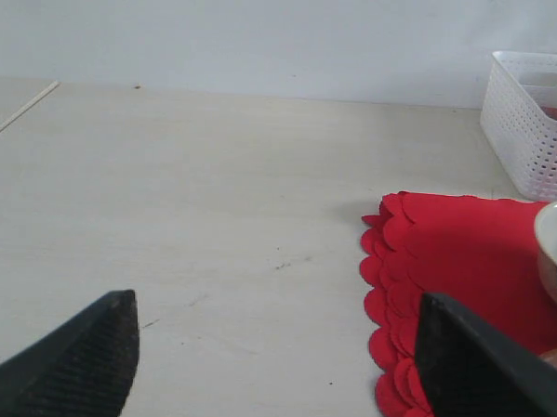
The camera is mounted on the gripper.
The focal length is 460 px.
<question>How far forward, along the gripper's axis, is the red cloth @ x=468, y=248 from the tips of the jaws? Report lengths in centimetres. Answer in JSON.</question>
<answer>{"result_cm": 21.5}</answer>
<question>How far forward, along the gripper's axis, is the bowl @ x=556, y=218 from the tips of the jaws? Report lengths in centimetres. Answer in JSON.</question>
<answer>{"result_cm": 20.1}</answer>
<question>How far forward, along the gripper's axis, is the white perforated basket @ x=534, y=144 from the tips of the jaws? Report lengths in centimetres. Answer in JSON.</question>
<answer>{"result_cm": 30.9}</answer>
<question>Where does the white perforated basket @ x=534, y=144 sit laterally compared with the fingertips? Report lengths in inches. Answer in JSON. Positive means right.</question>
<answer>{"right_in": 9.1}</answer>
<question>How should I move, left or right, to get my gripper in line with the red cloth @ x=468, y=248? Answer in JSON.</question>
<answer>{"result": "right"}</answer>
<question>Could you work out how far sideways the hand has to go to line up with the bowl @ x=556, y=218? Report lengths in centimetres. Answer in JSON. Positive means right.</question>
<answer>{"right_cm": 19.5}</answer>
